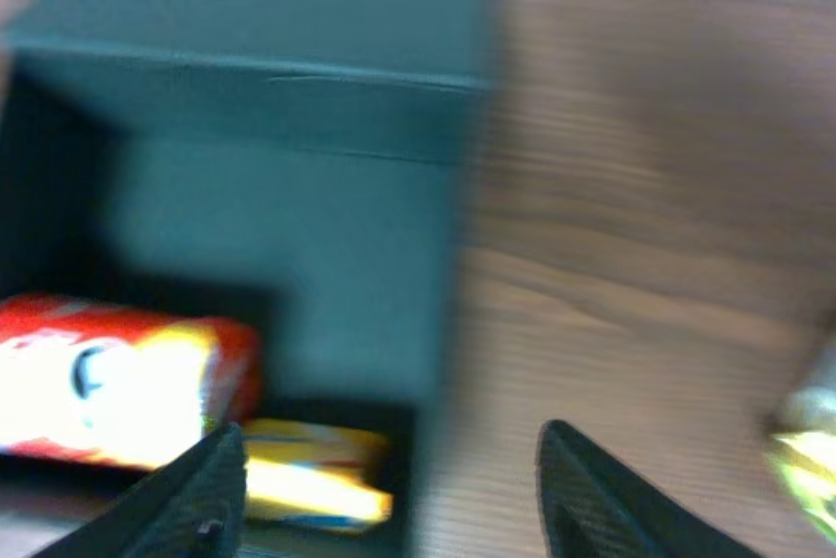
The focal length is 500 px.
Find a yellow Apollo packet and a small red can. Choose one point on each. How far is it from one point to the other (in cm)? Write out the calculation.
Yellow Apollo packet: pixel (313, 459), depth ≈ 20.1 cm
Small red can: pixel (89, 382), depth ≈ 19.2 cm
Gap across the image ≈ 9.1 cm
Depth gap = 20.1 - 19.2 = 0.9 cm
Straight-line distance = sqrt(gap across the image^2 + depth gap^2) = sqrt(9.1^2 + 0.9^2) = 9.1 cm
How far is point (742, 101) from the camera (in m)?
0.272
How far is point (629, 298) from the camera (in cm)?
25.8
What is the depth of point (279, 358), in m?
0.258
